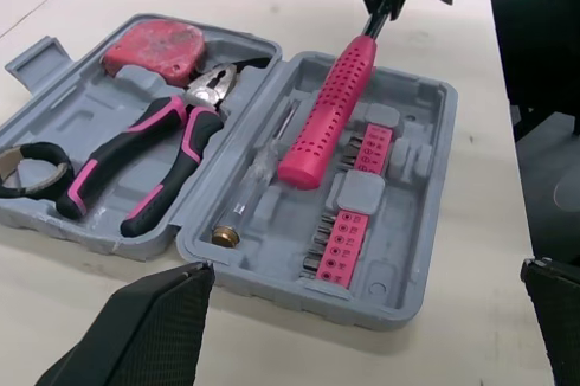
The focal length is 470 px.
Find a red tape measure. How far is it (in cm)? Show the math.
Position in the image: (152, 53)
Edges: (115, 43), (203, 57)
Size in pixels = sqrt((203 - 115)**2 + (57 - 43)**2) = 89 px
Physical size ~ 6.0 cm
Depth = focal length * physical size / size in pixels = 470 * 6.0 / 89 = 31.7 cm
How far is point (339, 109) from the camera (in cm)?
24.8
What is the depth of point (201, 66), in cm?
33.5
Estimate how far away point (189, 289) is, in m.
0.087
